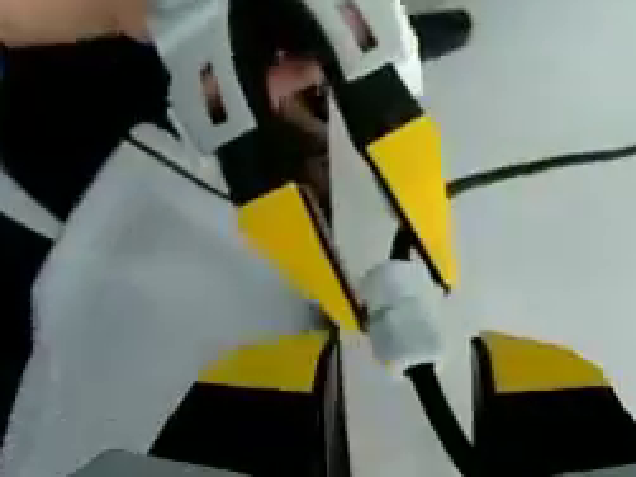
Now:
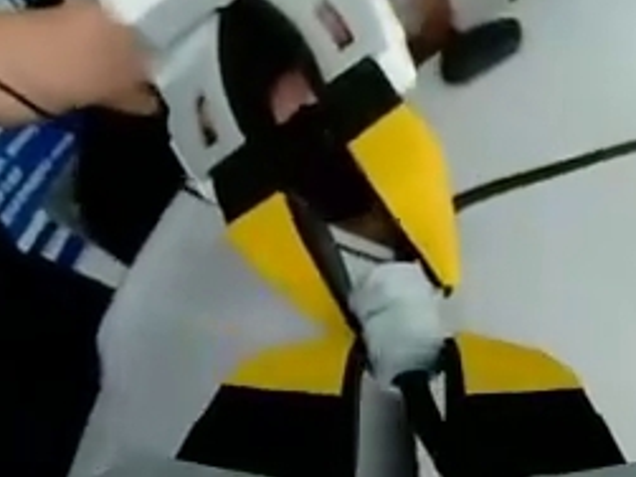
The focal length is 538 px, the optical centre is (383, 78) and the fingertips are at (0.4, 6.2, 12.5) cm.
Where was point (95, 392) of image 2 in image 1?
[28, 350]
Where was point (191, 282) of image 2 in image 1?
[127, 240]
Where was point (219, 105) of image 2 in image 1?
[228, 81]
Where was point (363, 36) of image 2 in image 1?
[385, 43]
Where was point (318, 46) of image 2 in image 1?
[339, 43]
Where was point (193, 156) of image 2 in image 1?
[197, 129]
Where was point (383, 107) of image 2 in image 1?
[404, 116]
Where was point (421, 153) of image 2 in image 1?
[433, 163]
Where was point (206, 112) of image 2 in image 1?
[213, 87]
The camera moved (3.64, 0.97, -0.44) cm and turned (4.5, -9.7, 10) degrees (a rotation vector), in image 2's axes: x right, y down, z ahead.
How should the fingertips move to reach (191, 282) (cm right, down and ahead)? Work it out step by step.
Match in image 1: (127, 240)
Lens distortion: too large to triangulate
Depth by eye ≈ 32.5 cm
Right of the camera ≈ -12.9 cm
Down from the camera ≈ 13.7 cm
From the fingertips = (right, down, depth) − fingertips = (-12.9, 13.7, 32.5) − (0.4, 6.2, 12.5) = (-13.3, 7.5, 20.0) cm
If I closed now, would that point be between the fingertips? no
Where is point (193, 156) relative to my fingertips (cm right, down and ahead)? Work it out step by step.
Match in image 1: (197, 129)
Lens distortion: small
Without the rotation = (197, 129) rotated by (-4.5, 9.7, -10) degrees = (307, 192)
Disparity in x = 307 − 193 = 114 px
Pixels from centre = 307 − 383 = -76 px
Depth = (focal length × move right − pixels from centre × move ahead) ÷ disparity = (538 × 3.64 − (-76) × (-0.44)) ÷ 114 = (1958.32 − 33.44) ÷ 114 = 1924.88 ÷ 114 = 16.9 cm
Right of the camera ≈ -6.3 cm
Down from the camera ≈ 2.6 cm
From the fingertips = (right, down, depth) − fingertips = (-6.3, 2.6, 16.9) − (0.4, 6.2, 12.5) = (-6.7, -3.6, 4.4) cm
If I closed now, would that point be between the fingertips? no
